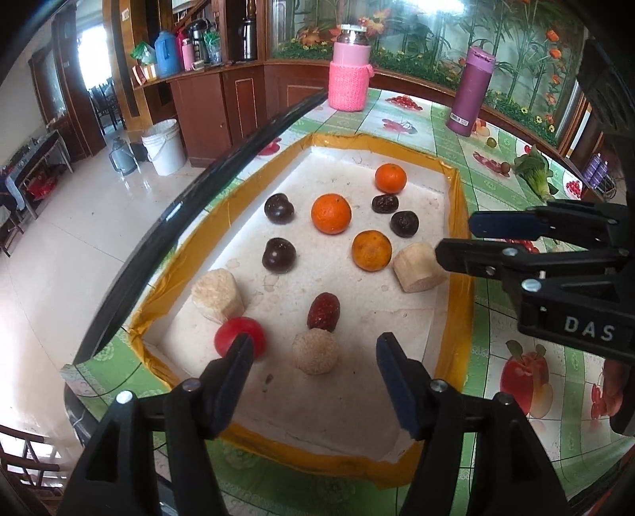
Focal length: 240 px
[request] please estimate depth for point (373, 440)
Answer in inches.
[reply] 4.7
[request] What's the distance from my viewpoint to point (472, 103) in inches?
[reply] 13.0
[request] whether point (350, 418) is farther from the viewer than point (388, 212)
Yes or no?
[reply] no
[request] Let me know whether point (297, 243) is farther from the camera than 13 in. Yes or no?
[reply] no
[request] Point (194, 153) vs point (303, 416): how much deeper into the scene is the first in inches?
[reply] 50.3
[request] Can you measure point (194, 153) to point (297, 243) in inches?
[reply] 65.5
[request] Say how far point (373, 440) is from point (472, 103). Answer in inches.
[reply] 22.8
